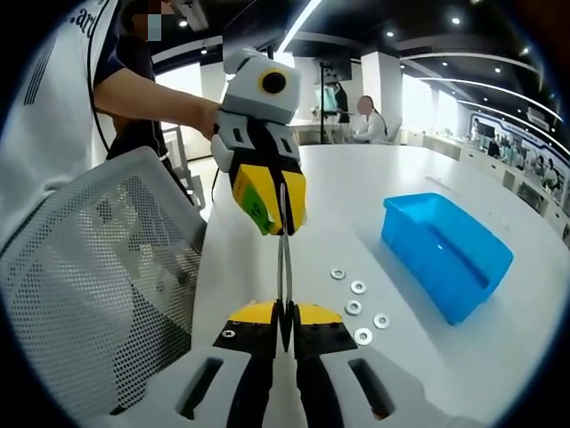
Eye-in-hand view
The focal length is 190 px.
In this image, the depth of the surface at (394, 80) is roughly 278cm.
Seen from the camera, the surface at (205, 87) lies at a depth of 309cm.
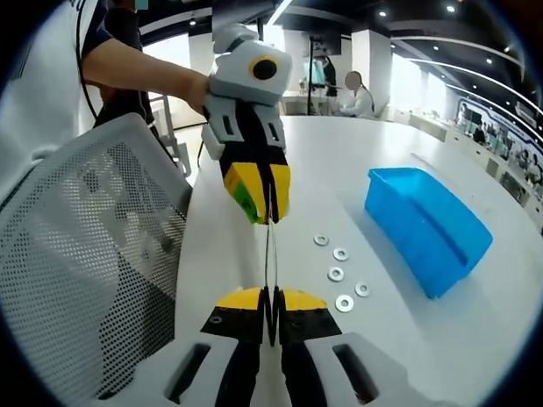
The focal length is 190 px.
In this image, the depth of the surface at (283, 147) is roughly 17cm.
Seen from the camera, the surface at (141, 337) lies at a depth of 10cm.
